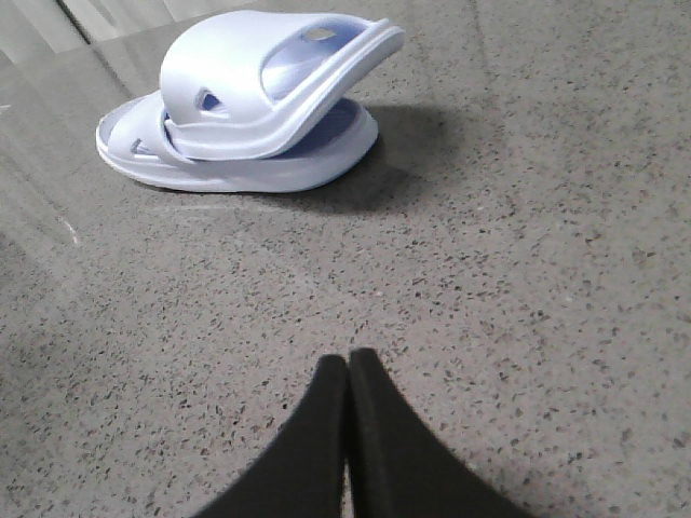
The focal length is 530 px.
The camera's distance to the point at (x=638, y=425) comes out to 160 millimetres.
Seen from the camera, the point at (x=278, y=216) lies at a depth of 315 millimetres.
Between the point at (x=661, y=479) and the point at (x=311, y=150), the object deeper in the scene is the point at (x=311, y=150).
The distance from the point at (x=507, y=438) to the point at (x=561, y=309) is 54 millimetres.
The distance from the camera to the point at (x=191, y=109) exceeds that to the point at (x=507, y=438) by 115 millimetres.
As far as I can tell, the point at (x=561, y=309) is 198 millimetres from the camera.
